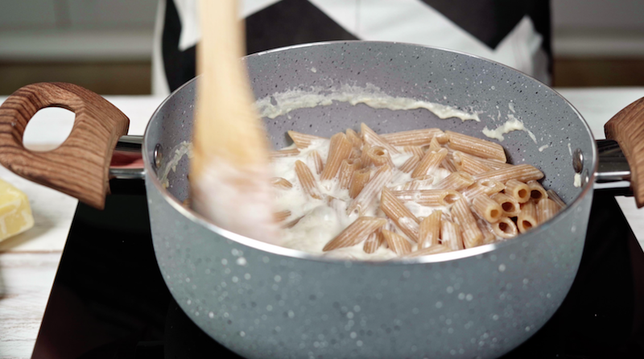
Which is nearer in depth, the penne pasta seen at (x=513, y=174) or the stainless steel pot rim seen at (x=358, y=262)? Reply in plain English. From the camera's viewpoint, the closer of the penne pasta seen at (x=513, y=174) and the stainless steel pot rim seen at (x=358, y=262) is the stainless steel pot rim.
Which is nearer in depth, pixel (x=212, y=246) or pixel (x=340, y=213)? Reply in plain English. From the camera's viewpoint, the closer of pixel (x=212, y=246) and pixel (x=340, y=213) is pixel (x=212, y=246).
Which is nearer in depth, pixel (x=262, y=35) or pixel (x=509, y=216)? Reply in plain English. From the camera's viewpoint, the closer of pixel (x=262, y=35) and pixel (x=509, y=216) is pixel (x=509, y=216).
